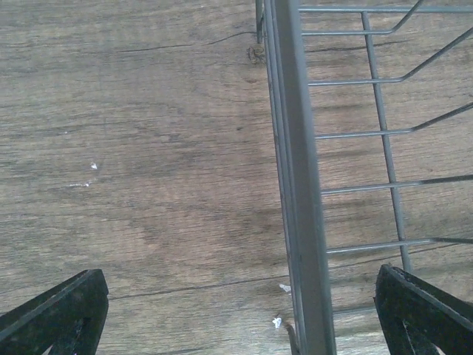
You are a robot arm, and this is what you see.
| hand-cam up/down offset from the gripper axis to the dish rack seen at (x=279, y=31) | Up by 0.074 m. |
| sideways offset of the dish rack seen at (x=279, y=31) from fingertips | Right by 0.008 m. |
